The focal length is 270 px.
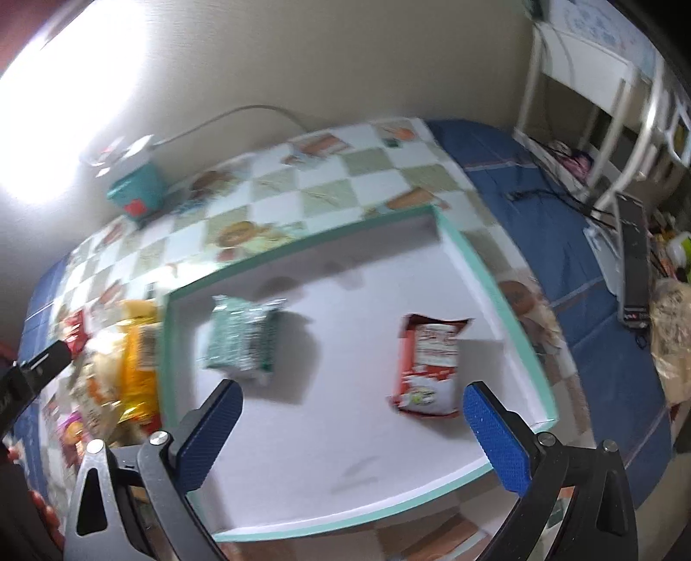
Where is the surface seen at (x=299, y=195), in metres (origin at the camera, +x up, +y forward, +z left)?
(0.138, 0.311, 0.065)

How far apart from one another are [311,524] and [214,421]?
0.143 meters

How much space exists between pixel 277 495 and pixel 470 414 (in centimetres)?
16.5

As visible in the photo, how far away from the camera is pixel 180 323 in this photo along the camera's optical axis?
0.763ft

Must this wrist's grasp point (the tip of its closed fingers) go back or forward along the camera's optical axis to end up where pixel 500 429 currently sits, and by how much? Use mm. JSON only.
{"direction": "back", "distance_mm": 58}

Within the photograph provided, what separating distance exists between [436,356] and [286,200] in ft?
0.834

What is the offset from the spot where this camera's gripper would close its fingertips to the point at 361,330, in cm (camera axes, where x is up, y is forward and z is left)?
(1.4, 9.3, -0.8)

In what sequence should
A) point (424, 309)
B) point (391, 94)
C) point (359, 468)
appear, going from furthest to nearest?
point (391, 94)
point (424, 309)
point (359, 468)

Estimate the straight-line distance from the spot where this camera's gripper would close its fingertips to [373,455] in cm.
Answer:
9.1

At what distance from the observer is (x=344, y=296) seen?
0.238 meters

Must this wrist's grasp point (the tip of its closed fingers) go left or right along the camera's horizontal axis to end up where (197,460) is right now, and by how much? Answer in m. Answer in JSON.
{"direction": "left", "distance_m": 0.049}

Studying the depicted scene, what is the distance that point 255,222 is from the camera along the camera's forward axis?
298 mm

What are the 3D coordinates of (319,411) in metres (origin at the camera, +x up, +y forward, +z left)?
(-0.083, 0.194, 0.024)

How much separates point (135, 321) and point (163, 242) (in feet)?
0.486

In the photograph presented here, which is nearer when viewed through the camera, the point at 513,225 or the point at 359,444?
the point at 359,444

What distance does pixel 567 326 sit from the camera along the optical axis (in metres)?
0.204

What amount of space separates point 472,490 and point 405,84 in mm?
554

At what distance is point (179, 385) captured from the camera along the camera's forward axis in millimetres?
200

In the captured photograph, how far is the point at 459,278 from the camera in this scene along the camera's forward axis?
0.239 meters

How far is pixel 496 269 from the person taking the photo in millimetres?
243

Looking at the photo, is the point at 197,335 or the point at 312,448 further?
the point at 197,335

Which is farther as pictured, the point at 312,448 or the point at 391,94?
the point at 391,94

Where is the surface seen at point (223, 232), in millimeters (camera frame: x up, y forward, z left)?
(89, 296, 158)

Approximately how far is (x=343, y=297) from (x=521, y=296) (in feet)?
0.581

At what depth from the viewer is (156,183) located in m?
0.338

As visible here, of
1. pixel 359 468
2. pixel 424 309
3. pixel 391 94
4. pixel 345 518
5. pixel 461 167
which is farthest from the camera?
pixel 391 94

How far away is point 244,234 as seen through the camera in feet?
0.951
